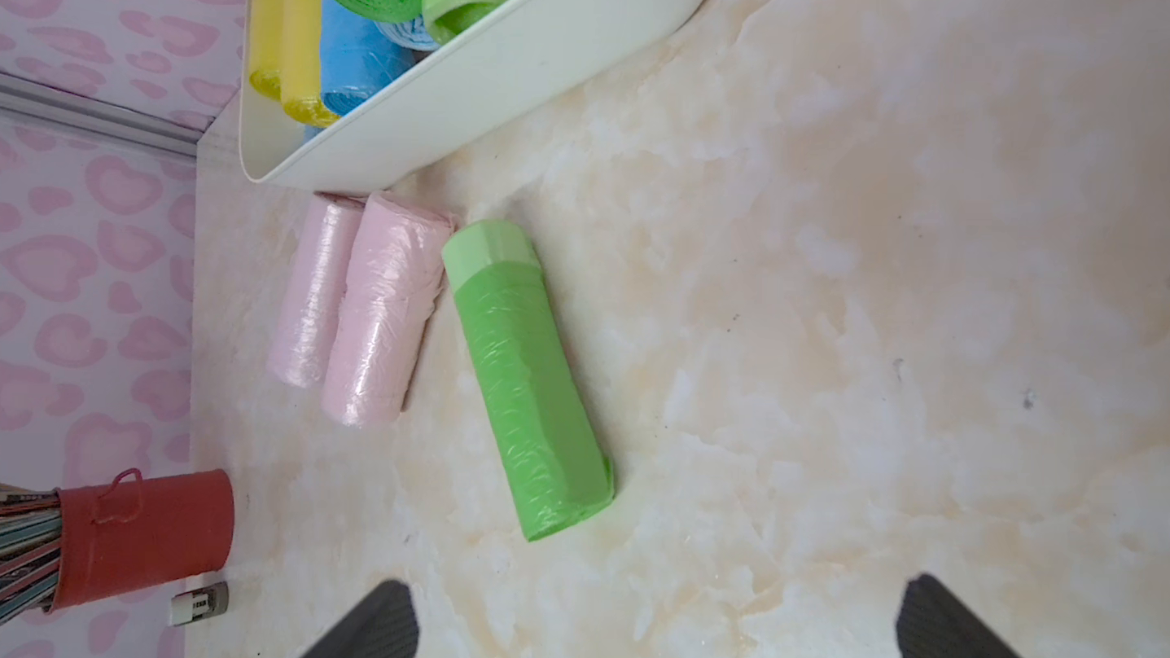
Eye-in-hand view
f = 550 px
To end up at the longer bright green roll, should the red cup be nudged left or right? Right
Is the longer bright green roll under 0.03 metres across? Answer yes or no. No
If the gripper picked up the red cup, would it bring it closer to the camera or farther from the camera to place it at the longer bright green roll? Closer
For reaching the longer bright green roll, does the red cup go up or down in the picture? Up
